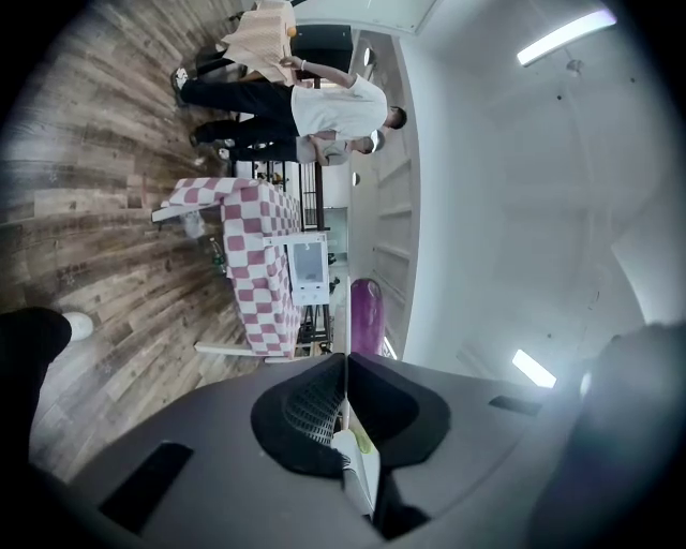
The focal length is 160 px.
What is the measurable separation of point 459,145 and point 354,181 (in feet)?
13.96

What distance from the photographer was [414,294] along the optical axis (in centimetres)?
207.6

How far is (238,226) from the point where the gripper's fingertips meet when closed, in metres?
0.73

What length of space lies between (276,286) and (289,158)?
1317mm

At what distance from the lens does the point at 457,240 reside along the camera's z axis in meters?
1.91

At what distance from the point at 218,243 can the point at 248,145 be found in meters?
0.98

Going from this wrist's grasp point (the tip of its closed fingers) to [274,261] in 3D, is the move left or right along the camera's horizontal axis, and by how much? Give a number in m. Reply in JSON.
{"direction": "left", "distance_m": 0.330}

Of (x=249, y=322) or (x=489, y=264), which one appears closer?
(x=249, y=322)

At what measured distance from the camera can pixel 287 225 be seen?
3.237 ft

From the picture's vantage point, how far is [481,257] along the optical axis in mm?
2018

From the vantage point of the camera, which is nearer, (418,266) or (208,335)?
(208,335)

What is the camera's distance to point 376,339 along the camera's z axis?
14.8 cm

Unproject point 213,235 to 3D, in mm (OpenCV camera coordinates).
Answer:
(-1112, -316, 1155)

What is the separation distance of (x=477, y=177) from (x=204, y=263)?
3.27m

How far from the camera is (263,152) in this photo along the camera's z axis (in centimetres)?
121.2

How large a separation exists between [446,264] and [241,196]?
2336 mm

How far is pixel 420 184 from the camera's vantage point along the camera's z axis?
165.8cm

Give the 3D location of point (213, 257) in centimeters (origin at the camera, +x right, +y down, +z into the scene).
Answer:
(-111.0, -12.1, 116.9)

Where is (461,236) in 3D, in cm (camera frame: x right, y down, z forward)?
(161.6, -48.8, 190.0)

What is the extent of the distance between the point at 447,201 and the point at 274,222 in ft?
6.71

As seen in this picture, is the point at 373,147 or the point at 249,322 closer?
the point at 249,322

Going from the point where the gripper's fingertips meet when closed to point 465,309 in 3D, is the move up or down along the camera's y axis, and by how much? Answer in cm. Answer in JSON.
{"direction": "down", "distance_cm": 56.8}

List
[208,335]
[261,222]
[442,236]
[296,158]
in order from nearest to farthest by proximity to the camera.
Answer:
1. [261,222]
2. [208,335]
3. [296,158]
4. [442,236]

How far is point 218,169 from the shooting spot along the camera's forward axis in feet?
3.53

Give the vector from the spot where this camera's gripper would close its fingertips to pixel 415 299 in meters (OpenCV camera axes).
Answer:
(0.986, 0.329, 1.993)

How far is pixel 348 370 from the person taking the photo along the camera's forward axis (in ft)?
0.32

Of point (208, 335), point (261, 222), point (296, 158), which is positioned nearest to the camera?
point (261, 222)
